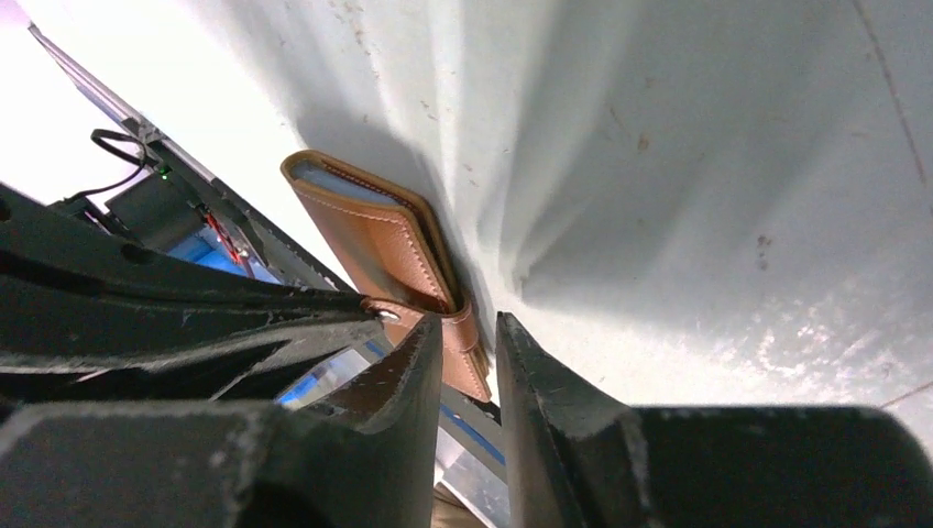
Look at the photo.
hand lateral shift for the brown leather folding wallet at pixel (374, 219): Left 2.9 cm.
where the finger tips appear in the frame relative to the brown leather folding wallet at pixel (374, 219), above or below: Below.
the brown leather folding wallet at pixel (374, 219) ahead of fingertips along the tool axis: 2.3 cm.
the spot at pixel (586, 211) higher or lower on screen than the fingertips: Higher.
